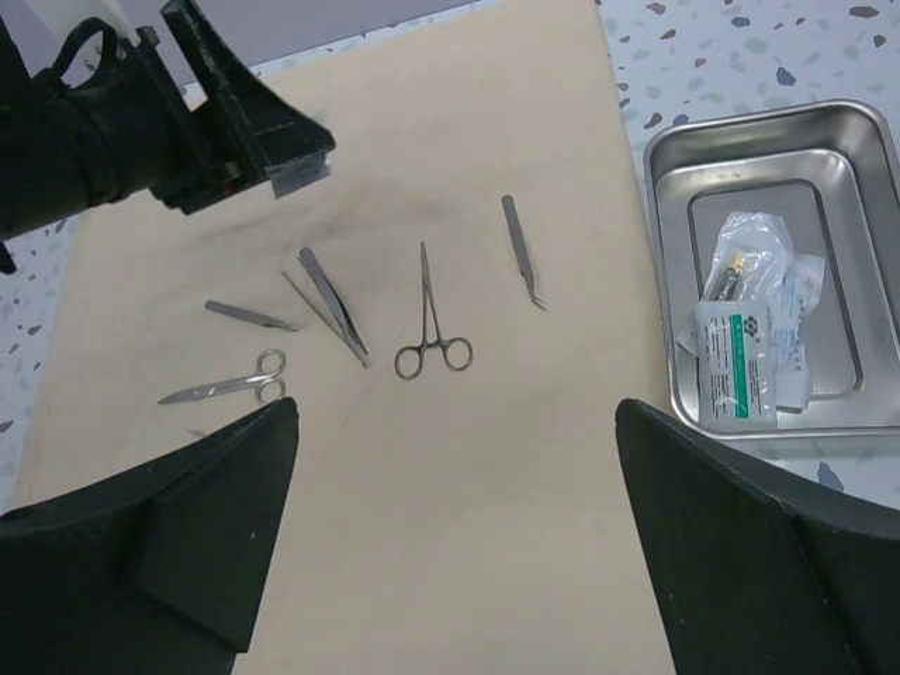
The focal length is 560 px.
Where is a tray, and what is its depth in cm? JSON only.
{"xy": [813, 165], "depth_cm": 42.0}
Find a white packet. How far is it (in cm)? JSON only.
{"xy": [736, 357], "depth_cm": 37.6}
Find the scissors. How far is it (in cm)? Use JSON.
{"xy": [445, 345], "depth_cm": 45.3}
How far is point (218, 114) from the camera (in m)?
0.308
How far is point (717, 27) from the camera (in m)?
0.487
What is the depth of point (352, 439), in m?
0.448
